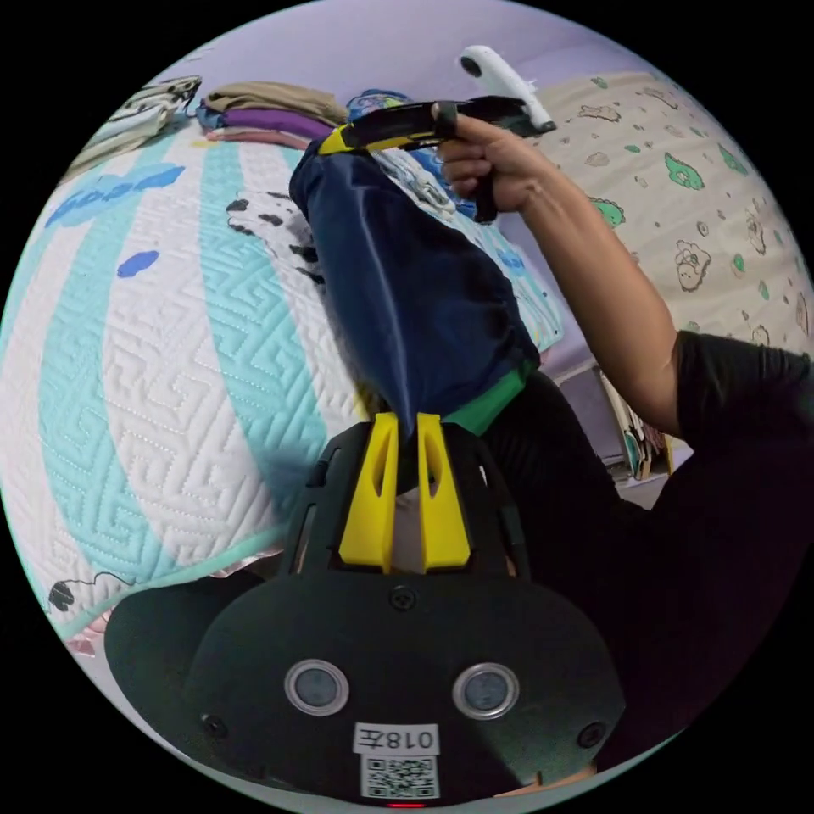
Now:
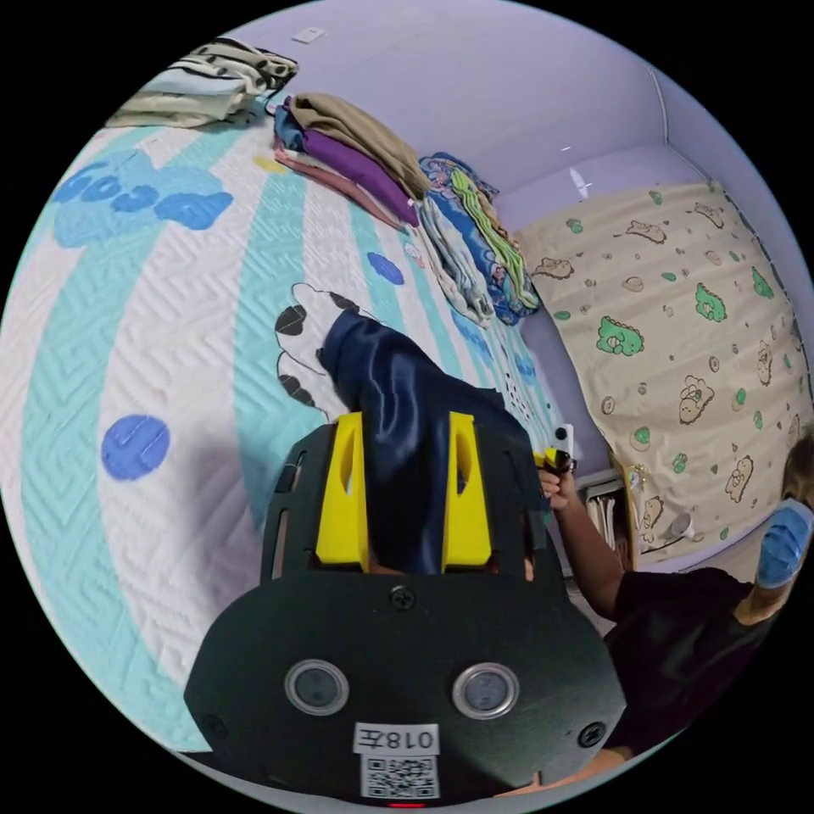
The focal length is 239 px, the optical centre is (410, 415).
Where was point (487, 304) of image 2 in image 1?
[441, 195]
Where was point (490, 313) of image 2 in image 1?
[447, 204]
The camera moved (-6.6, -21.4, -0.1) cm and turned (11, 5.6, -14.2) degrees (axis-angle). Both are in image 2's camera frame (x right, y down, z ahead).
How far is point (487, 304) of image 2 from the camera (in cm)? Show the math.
In image 1: (441, 195)
Lens distortion: too large to triangulate
Depth ≈ 78.0 cm
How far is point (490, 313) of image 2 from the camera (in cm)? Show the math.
In image 1: (447, 204)
Lens distortion: too large to triangulate
Depth ≈ 83.7 cm
